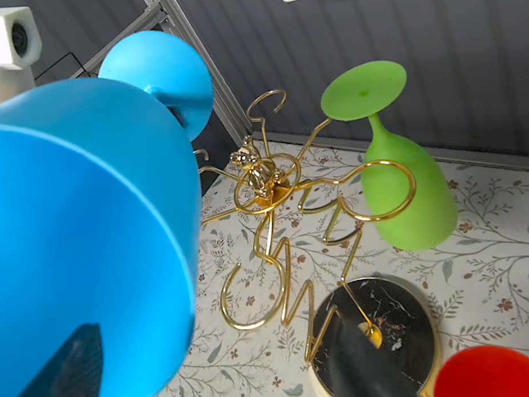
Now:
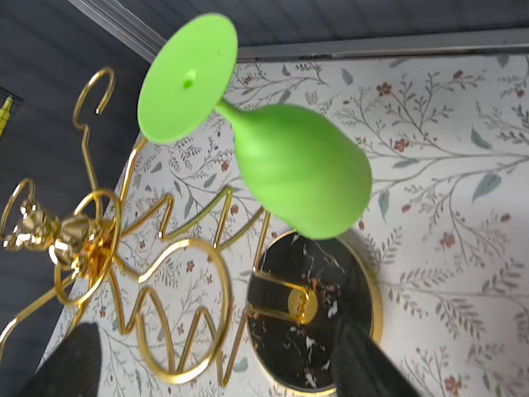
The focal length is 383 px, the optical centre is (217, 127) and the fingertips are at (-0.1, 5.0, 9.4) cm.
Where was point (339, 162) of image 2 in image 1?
[436, 198]
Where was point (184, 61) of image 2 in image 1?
[362, 79]
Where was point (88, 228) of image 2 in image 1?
[272, 169]
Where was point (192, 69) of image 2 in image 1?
[368, 85]
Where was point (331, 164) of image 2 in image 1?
[431, 196]
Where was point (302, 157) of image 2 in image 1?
[416, 173]
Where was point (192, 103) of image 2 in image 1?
[363, 105]
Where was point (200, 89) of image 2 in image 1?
[371, 99]
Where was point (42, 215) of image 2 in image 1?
[253, 149]
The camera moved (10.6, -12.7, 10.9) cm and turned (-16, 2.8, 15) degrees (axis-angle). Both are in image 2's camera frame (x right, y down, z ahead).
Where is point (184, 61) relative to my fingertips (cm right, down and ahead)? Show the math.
Match in image 1: (362, 79)
Lens distortion: small
With the camera's turn undone = (362, 79) rotated by (16, -2.8, -15) degrees = (320, -71)
Parallax in x = 320 − 184 = 136 px
Pixels from centre = 320 − 217 = 103 px
Depth = (focal length × move right − pixels from centre × move ahead) / parallax = (383 × 10.6 − 103 × 10.9) / 136 = (4059.8 − 1122.7) / 136 = 2937.1 / 136 = 21.6 cm
Right of the camera ≈ -1.9 cm
Down from the camera ≈ -3.5 cm
Offset = (right, down, depth) − fingertips = (-1.9, -3.5, 21.6) − (-0.1, 5.0, 9.4) = (-1.8, -8.5, 12.2) cm
Is that point where the fingertips would close? no
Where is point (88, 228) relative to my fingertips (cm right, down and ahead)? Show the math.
Match in image 1: (272, 169)
Lens distortion: small
With the camera's turn undone = (272, 169) rotated by (16, -2.8, -15) degrees = (249, 49)
Parallax in y = 49 − 228 = -179 px
Pixels from centre = 49 − 127 = -78 px
Depth = (focal length × move down − pixels from centre × move ahead) / parallax = (383 × (-12.7) − (-78) × 10.9) / (-179) = (-4864.1 − (-850.2)) / (-179) = -4013.9 / (-179) = 22.4 cm
Right of the camera ≈ -7.5 cm
Down from the camera ≈ 5.5 cm
Offset = (right, down, depth) − fingertips = (-7.5, 5.5, 22.4) − (-0.1, 5.0, 9.4) = (-7.4, 0.5, 13.0) cm
Is that point where the fingertips would close? no
